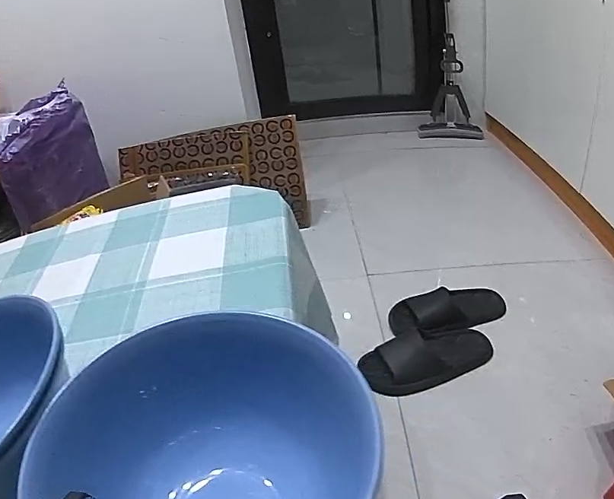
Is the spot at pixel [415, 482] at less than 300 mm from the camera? Nope
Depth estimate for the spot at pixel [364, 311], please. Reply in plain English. Approximately 1034 mm.
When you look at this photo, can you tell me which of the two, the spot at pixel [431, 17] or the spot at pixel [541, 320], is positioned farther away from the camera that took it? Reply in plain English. The spot at pixel [431, 17] is the more distant one.
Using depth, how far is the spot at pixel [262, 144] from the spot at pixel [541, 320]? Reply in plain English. Approximately 822 mm.
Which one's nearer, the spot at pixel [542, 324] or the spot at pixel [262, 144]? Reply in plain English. The spot at pixel [542, 324], I think.
